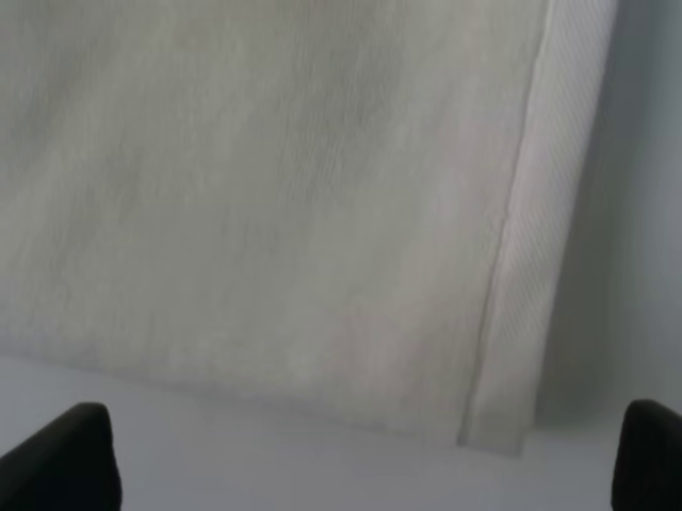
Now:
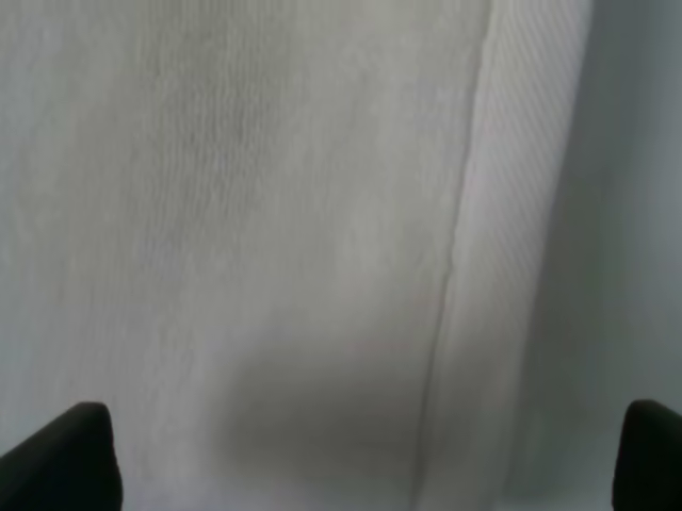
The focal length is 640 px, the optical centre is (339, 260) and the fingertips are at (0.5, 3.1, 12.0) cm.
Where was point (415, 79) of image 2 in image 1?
[486, 84]
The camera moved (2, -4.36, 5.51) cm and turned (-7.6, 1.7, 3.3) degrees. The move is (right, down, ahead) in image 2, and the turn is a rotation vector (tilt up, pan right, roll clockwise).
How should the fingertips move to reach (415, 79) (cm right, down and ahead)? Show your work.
Match in image 1: (486, 84)
Lens distortion: small
Without the rotation = (486, 84) rotated by (7.6, -1.7, -3.3) degrees = (459, -18)
Parallax in y = -18 - 79 = -97 px
Pixels from centre = -18 - 260 = -278 px
Depth = (focal length × move down - pixels from centre × move ahead) / parallax = (640 × (-4.36) - (-278) × 5.51) / (-97) = (-2790.4 - (-1531.78)) / (-97) = -1258.62 / (-97) = 13.0 cm
Right of the camera = (x - centre x) × depth / focal length = (415 - 339) × 13.0 / 640 = 1.5 cm
Down from the camera = (y - centre y) × depth / focal length = (79 - 260) × 13.0 / 640 = -3.7 cm
Offset = (right, down, depth) - fingertips = (1.5, -3.7, 13.0) - (0.5, 3.1, 12.0) = (1.0, -6.8, 1.0) cm
Would the fingertips close on that exact spot? no
